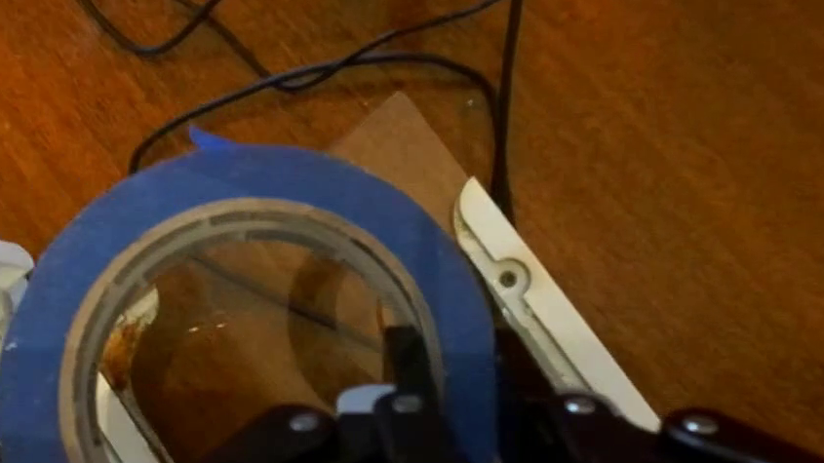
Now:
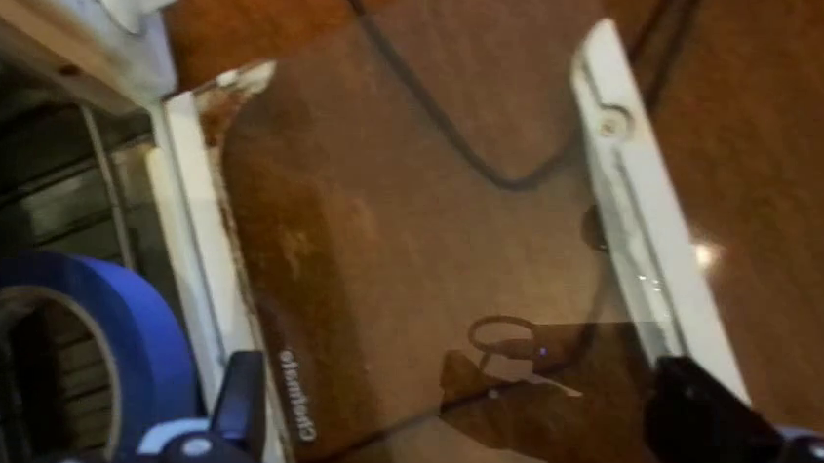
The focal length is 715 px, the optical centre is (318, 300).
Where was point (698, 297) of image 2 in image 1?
hidden
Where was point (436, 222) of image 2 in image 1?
hidden
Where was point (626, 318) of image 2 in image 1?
hidden
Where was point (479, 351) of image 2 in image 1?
out of view
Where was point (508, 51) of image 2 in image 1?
hidden
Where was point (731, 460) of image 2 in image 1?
on the gripper
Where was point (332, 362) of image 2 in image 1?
out of view
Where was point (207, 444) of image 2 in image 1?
on the gripper
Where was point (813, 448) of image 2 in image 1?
on the gripper
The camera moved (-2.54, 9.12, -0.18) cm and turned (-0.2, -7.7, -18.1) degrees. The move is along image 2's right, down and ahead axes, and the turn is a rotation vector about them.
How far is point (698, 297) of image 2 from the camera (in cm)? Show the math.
Same point in image 1: hidden, so can't triangulate
Depth ~ 23.7 cm
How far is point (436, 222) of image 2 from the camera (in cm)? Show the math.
Same point in image 1: hidden, so can't triangulate
Depth ~ 30.3 cm
